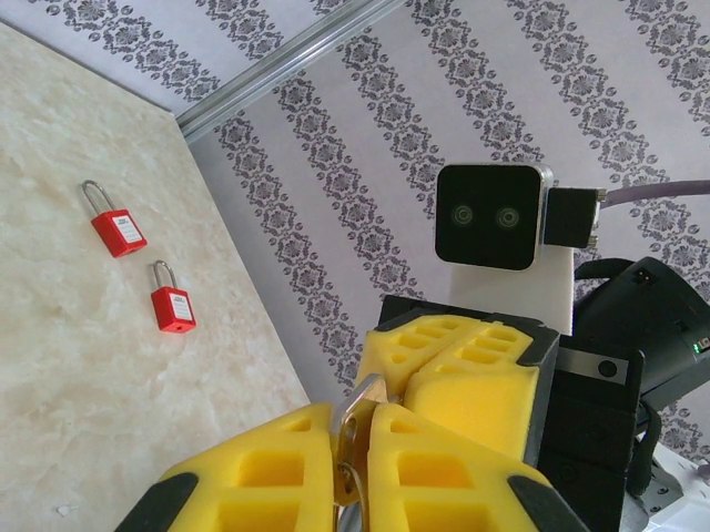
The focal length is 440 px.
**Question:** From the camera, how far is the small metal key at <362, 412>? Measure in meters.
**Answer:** 0.085 meters.

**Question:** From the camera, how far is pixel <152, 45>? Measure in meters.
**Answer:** 0.613 meters.

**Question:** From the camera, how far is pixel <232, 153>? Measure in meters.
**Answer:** 0.804 meters.

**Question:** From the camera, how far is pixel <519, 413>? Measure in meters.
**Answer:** 0.111 meters.

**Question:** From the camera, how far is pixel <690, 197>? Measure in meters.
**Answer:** 0.632 meters.

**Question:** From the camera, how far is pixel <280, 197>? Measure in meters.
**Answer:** 0.783 meters.

